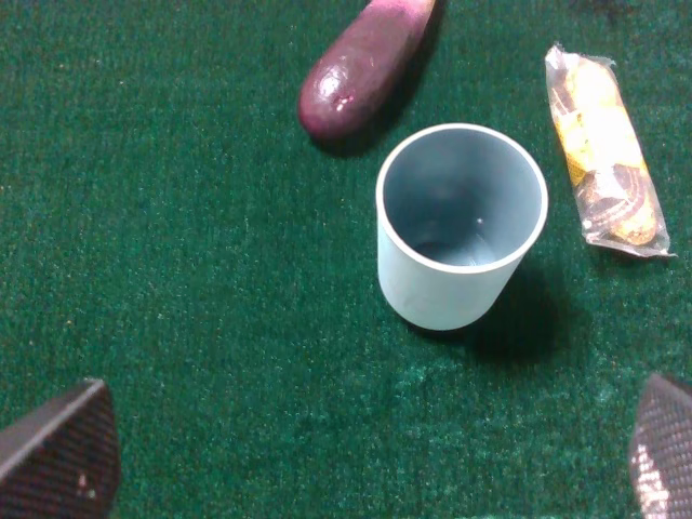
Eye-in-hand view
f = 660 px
### How far off is the pale blue cup seen at (458, 221) from the spot at (296, 133) (centimeters)? No need to be exact. Number only.
12

### What distance is the pale blue cup seen at (458, 221) from the camera at (centimeters)? No need to be exact. Number only.
36

### What depth does the camera see the wrapped snack seen at (602, 151) at (centimeters)? No need to be exact. Number only.
37

### closer one? the spot at (375, 381) / the spot at (296, 133)
spot at (375, 381)

### Measure how far the wrapped snack seen at (602, 151) and the spot at (292, 336) are from each other. Use centimeters. No need to be exact. Number only.
20

